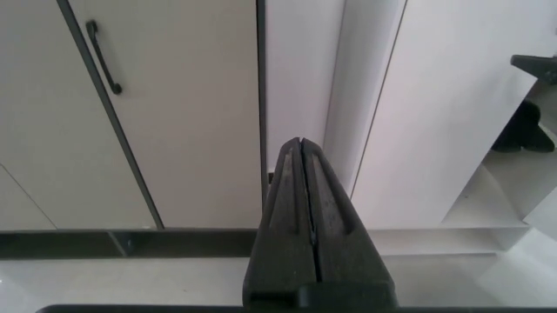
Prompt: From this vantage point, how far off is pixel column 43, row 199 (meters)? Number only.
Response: 0.403

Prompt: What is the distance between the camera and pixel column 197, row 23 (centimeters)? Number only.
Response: 25.0

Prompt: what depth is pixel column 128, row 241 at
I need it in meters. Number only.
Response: 0.511

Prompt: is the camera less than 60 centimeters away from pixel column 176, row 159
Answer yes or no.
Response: Yes.

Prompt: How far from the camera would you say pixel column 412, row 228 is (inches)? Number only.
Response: 18.9

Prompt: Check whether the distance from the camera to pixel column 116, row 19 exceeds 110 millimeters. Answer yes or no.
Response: Yes.

